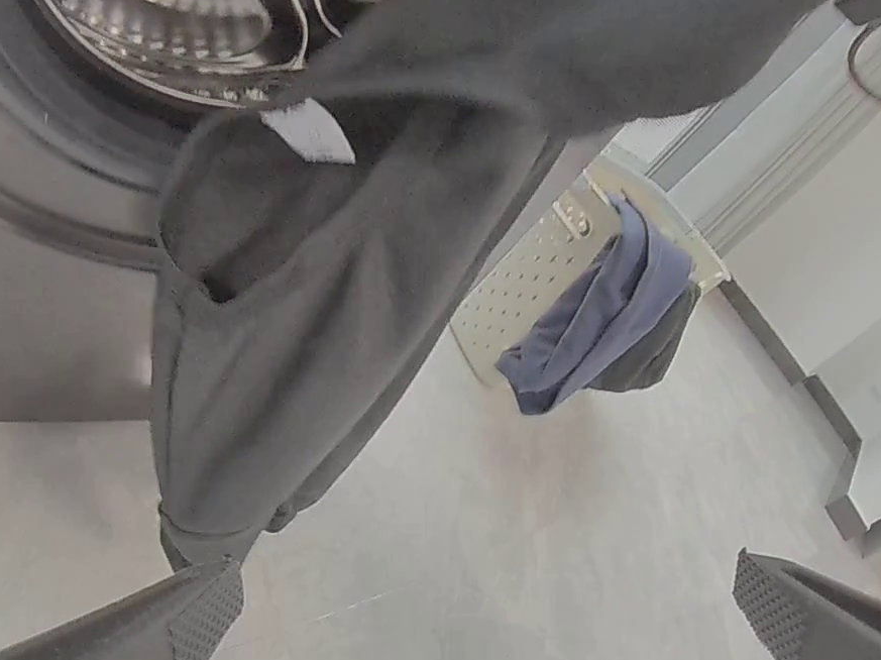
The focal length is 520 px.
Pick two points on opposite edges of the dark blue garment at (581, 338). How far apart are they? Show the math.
Physical span ≈ 30.1 cm
Edge pixels: (528, 414), (658, 230)
Apparent span = √((658 − 528)² + (414 − 230)²) = 225 px
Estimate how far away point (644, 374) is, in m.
0.849
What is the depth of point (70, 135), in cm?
22.1
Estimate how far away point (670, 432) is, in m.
1.127
